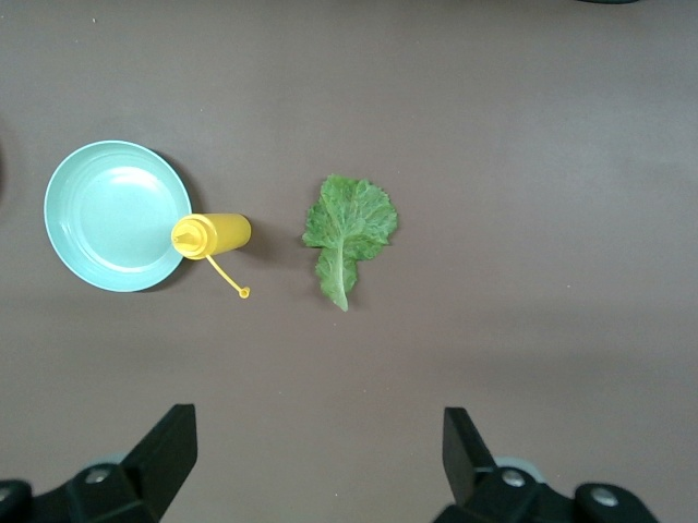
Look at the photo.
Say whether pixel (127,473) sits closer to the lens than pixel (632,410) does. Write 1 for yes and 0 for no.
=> 1
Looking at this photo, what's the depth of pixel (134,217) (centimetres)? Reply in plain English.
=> Pixel (134,217) is at a depth of 56.9 cm.
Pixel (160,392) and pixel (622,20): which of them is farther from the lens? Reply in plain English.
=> When pixel (160,392) and pixel (622,20) are compared by camera distance, the farther is pixel (160,392).
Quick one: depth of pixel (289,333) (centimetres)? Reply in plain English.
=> From the lens, pixel (289,333) is about 59.2 cm away.
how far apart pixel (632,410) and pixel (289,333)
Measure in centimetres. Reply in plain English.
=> Straight-line distance, pixel (632,410) to pixel (289,333): 49.6 cm.
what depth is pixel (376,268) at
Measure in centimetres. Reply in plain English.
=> From the viewpoint of this photo, pixel (376,268) is 57.6 cm away.
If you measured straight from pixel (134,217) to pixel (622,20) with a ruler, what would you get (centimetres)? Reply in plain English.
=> The vector from pixel (134,217) to pixel (622,20) has a length of 67.8 cm.
